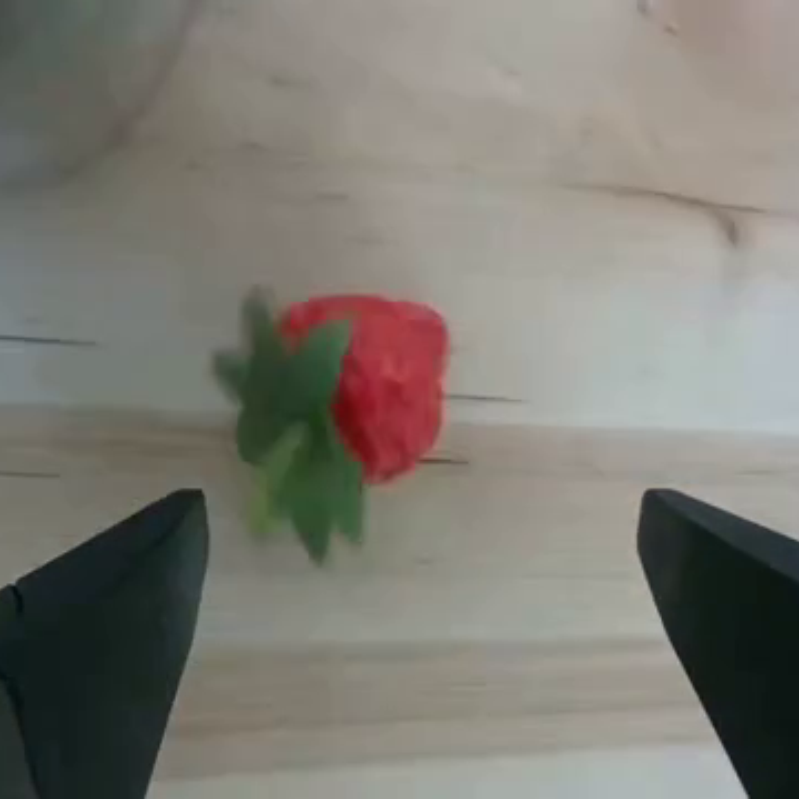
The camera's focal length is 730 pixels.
Operator: my fingertips and the toy strawberry: how far apart, in inches? Return JSON.
Robot: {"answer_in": 1.2}
